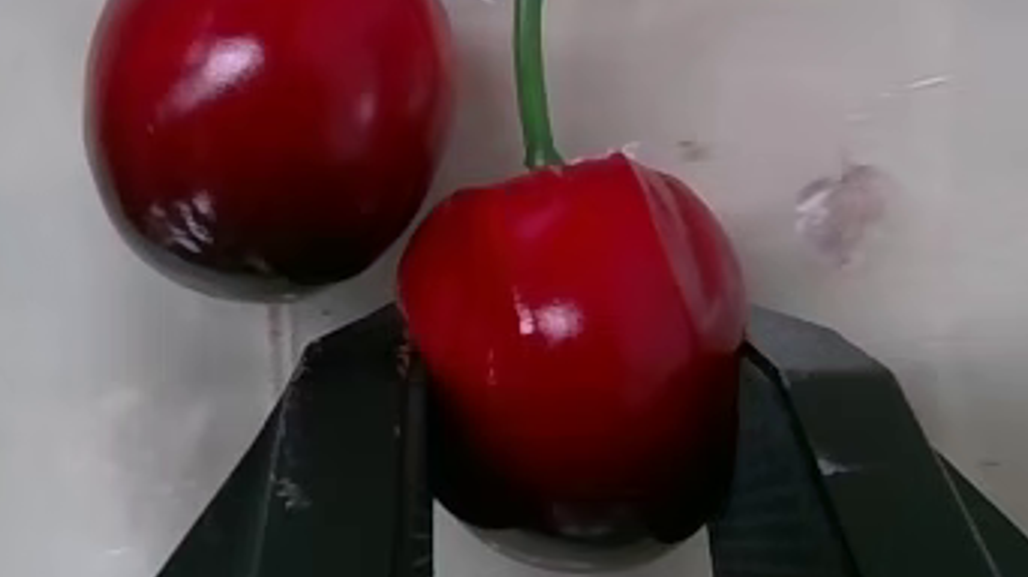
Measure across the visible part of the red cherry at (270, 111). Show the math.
Actual size ≈ 2.8 cm
Endpoints: (88, 111), (449, 111)
Size in pixels = 449 - 88 = 361 px
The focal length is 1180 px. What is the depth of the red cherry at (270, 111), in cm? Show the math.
Depth = focal length × actual size / size in pixels = 1180 × 2.8 / 361 = 9.2 cm
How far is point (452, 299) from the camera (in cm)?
8.5
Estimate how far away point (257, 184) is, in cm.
8.5
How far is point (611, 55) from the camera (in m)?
0.099
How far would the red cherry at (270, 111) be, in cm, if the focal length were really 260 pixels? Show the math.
Depth = focal length × actual size / size in pixels = 260 × 2.8 / 361 = 2.0 cm
